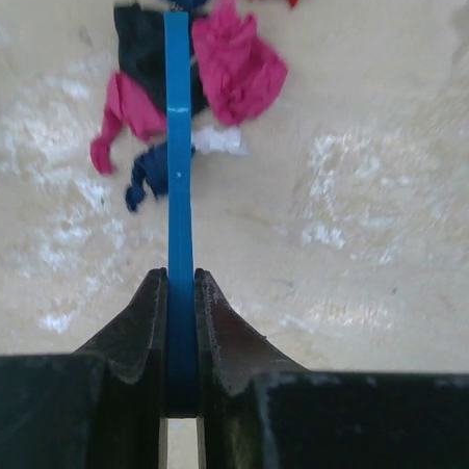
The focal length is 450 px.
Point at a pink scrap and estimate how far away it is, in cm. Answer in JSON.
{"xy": [243, 69], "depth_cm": 27.5}
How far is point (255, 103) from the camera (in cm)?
27.7
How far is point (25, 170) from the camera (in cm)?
32.3
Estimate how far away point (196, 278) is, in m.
0.134
